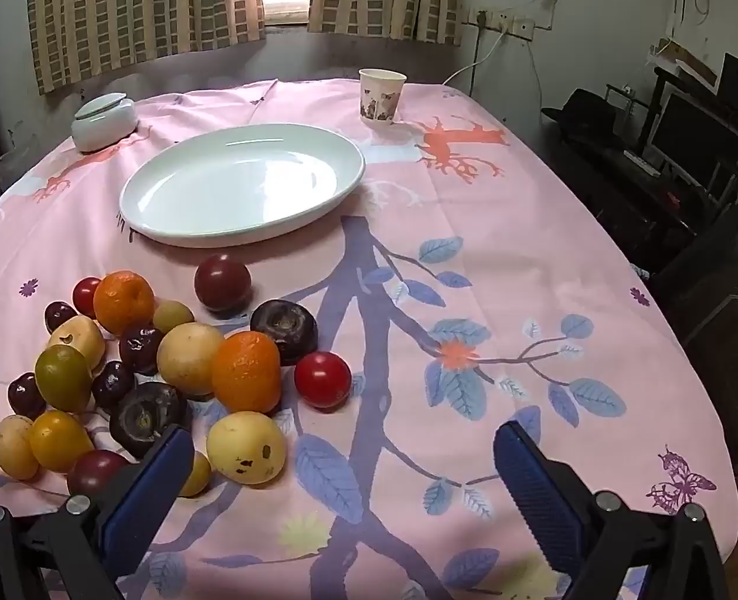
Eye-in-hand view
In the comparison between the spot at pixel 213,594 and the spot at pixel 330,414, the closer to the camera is the spot at pixel 213,594.
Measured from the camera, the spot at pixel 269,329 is 213 millimeters away.
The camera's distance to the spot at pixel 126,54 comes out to 831 millimeters.
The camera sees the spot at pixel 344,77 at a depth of 1089 millimeters.
